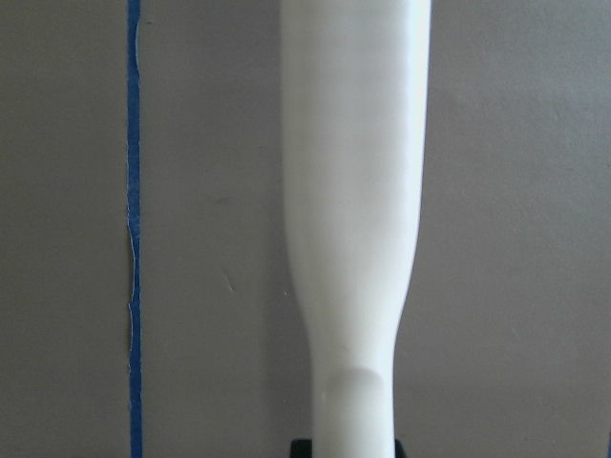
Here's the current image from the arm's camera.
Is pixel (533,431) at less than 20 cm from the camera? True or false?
false
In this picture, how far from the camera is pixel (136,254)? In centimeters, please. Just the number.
36
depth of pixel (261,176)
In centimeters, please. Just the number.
35
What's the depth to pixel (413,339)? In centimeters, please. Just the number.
36
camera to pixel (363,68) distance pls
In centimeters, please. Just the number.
13
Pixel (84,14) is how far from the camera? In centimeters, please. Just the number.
34
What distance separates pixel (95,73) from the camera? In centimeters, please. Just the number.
34
